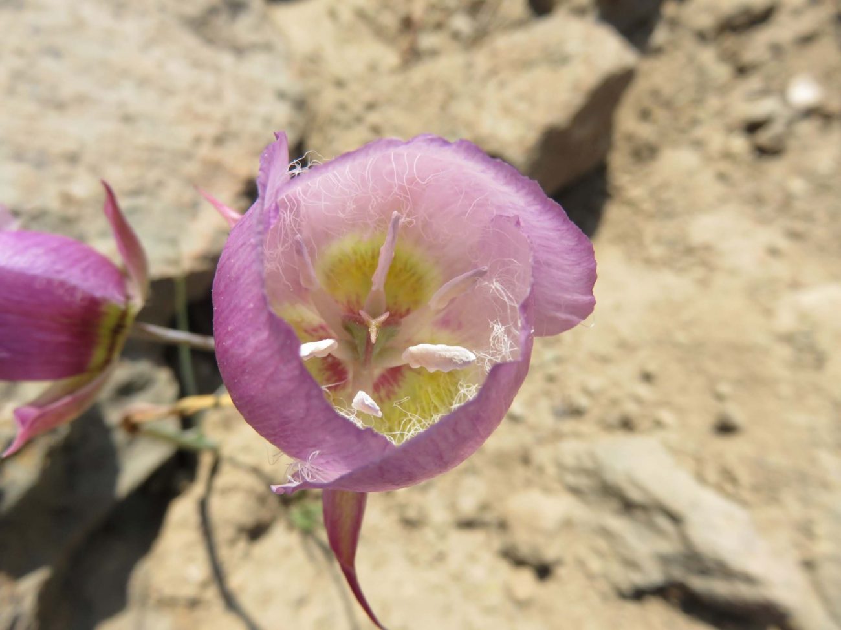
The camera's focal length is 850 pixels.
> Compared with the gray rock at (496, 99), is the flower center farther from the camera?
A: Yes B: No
B: No
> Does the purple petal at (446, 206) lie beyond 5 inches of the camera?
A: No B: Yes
A: No
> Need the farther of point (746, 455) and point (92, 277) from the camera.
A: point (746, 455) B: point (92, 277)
A: point (746, 455)
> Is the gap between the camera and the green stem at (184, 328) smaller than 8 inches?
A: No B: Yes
B: Yes
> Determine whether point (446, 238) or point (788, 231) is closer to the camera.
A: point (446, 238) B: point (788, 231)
A: point (446, 238)
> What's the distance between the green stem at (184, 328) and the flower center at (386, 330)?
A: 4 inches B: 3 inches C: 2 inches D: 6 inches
C: 2 inches
